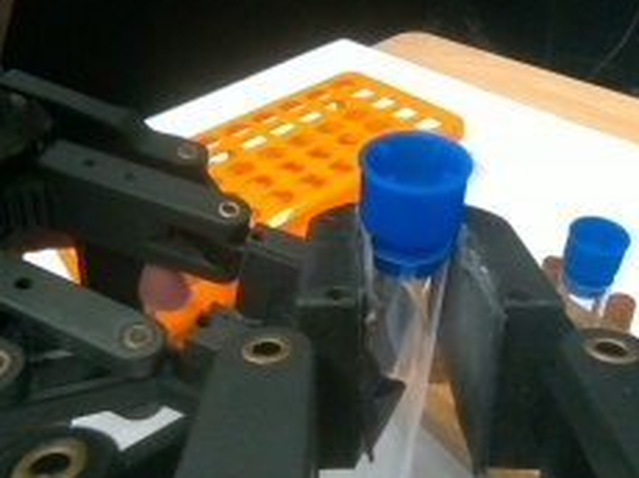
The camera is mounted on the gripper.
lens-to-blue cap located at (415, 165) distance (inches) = 3.1
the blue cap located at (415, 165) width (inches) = 0.5
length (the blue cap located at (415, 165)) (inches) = 0.8
